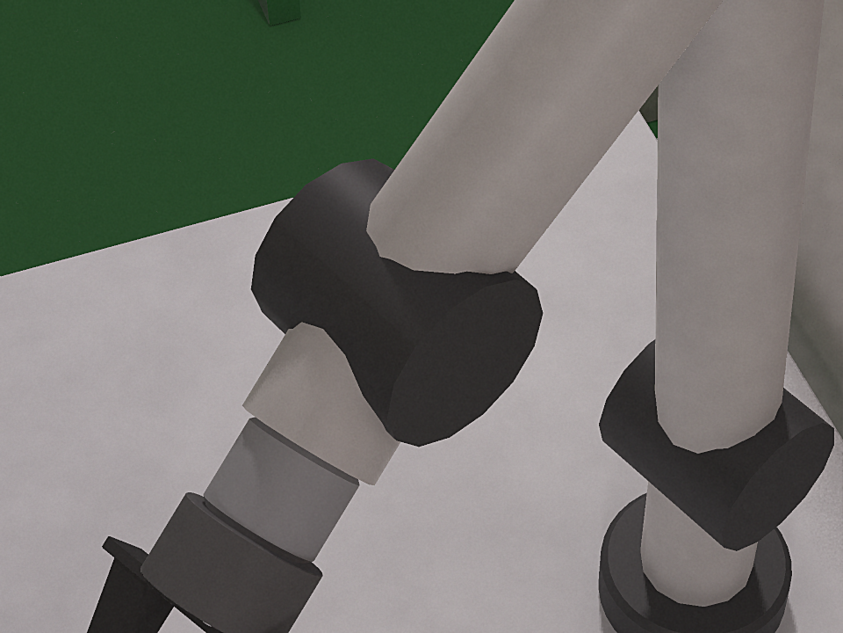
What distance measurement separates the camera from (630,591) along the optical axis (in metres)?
1.074

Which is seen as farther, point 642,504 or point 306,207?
point 642,504

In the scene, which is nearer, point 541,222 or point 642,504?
point 541,222

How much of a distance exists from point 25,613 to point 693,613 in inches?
15.27

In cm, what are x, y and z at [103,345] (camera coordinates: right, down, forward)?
(-20.8, 1.9, 124.5)

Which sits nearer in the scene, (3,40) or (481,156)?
(481,156)

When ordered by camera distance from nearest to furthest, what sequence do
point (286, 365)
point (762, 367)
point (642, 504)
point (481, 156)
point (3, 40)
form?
point (481, 156), point (286, 365), point (762, 367), point (642, 504), point (3, 40)

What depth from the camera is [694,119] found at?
0.768m

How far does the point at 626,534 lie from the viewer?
1.099m

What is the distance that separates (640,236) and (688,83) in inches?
21.44

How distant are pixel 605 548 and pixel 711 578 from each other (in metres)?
0.074

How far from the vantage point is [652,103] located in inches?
100.37

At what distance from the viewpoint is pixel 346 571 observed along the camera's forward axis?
3.703 ft

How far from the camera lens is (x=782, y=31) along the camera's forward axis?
0.722 m

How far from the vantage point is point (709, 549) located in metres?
1.023

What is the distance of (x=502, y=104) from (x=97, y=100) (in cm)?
199.1

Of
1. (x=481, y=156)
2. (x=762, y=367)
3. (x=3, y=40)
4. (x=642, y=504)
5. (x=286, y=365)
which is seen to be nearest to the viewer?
(x=481, y=156)

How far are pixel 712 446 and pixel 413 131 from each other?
1.668m

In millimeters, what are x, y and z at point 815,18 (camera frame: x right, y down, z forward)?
(152, -114, 733)

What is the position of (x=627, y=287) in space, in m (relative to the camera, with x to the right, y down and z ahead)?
(0.137, -0.019, 1.266)

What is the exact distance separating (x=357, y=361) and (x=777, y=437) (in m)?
0.281

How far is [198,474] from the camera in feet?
3.862

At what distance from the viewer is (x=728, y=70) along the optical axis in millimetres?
737
